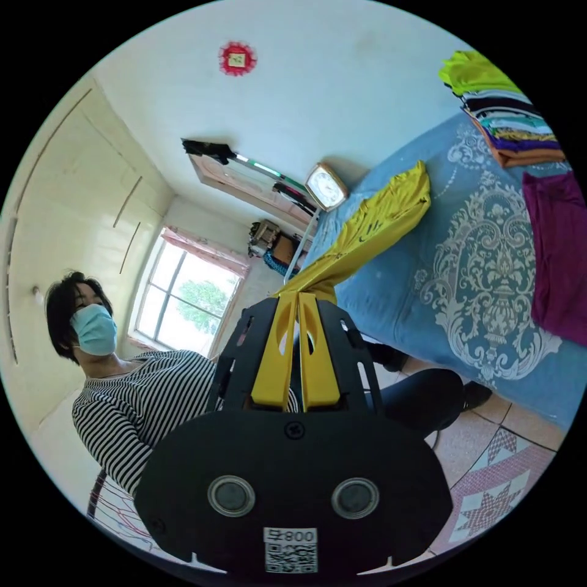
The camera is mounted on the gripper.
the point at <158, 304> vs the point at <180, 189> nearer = The point at <180, 189>
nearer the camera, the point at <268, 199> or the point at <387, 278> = The point at <387, 278>
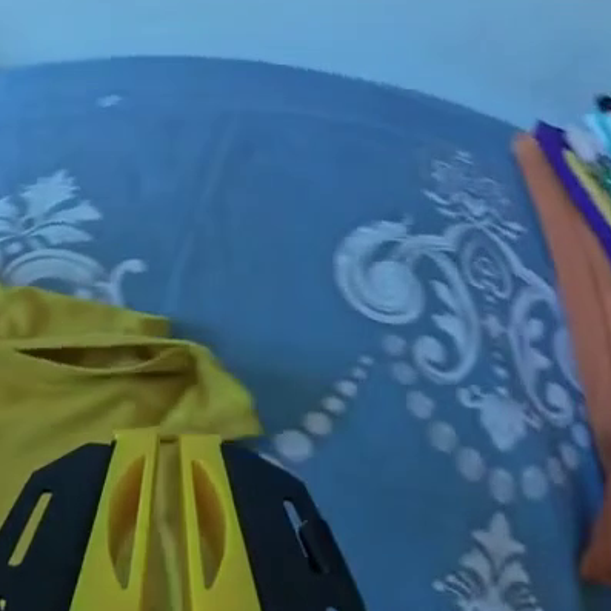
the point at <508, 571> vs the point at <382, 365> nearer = The point at <508, 571>
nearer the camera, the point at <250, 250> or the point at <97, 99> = The point at <250, 250>
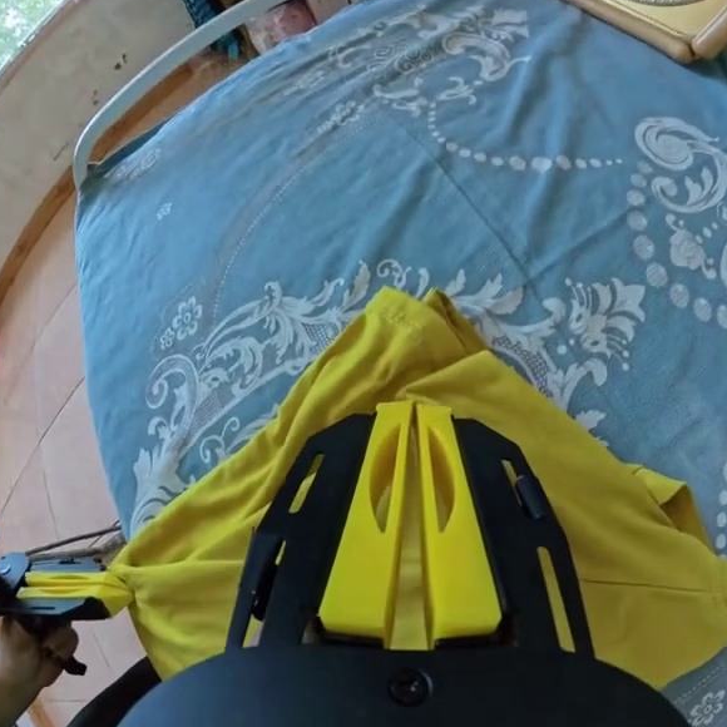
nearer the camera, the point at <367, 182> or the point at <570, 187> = The point at <570, 187>
